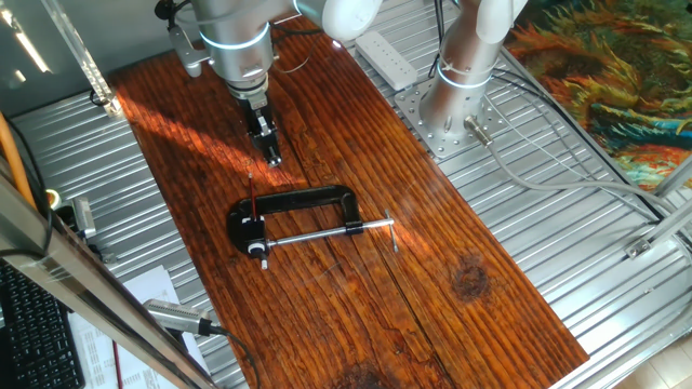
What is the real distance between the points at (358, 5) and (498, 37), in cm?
46.2
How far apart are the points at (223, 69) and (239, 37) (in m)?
0.075
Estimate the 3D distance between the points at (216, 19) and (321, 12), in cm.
14.1
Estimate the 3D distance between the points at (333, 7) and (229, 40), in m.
0.159
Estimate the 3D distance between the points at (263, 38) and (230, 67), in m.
0.065
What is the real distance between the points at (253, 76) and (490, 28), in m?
0.481
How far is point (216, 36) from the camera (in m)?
0.689
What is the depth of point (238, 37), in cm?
69.2
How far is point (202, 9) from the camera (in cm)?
65.5
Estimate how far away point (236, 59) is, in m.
0.728
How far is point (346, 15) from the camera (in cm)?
64.5
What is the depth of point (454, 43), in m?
1.034
